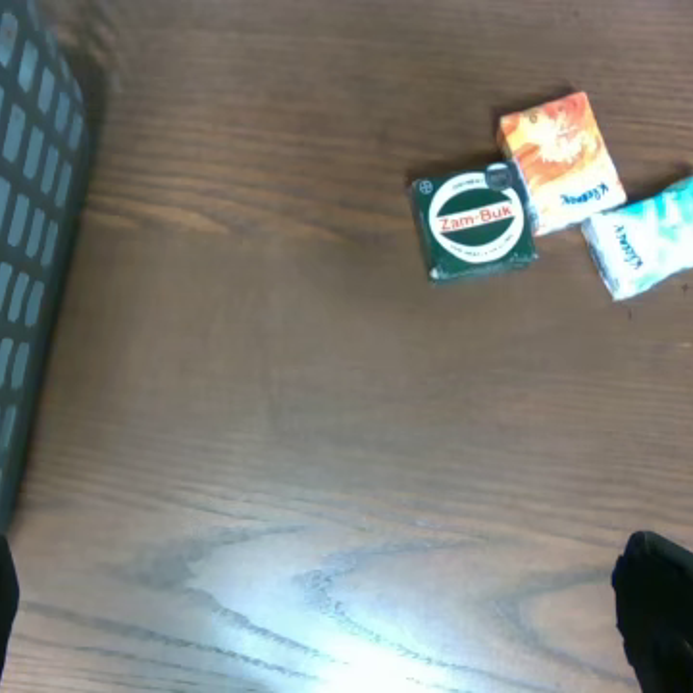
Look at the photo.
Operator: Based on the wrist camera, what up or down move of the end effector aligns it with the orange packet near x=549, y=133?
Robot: Up 0.9 in.
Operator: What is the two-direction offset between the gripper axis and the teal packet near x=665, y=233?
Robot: Right 8.0 in, then down 1.0 in.
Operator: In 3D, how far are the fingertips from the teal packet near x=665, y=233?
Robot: 13.5 in.
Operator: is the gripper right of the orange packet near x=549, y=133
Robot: No.
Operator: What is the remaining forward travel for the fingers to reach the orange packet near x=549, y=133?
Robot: 12.6 in.
